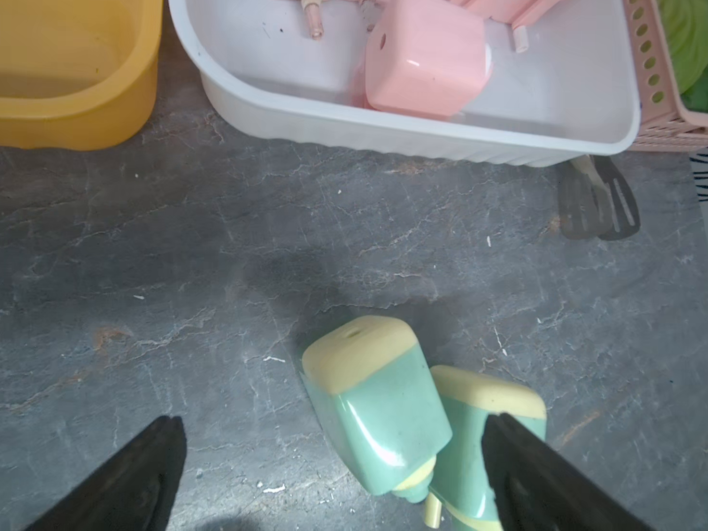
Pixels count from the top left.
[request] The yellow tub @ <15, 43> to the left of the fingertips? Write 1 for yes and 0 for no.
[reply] 1
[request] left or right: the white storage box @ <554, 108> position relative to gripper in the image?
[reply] right
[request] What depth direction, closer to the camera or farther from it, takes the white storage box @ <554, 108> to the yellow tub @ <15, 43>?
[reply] closer
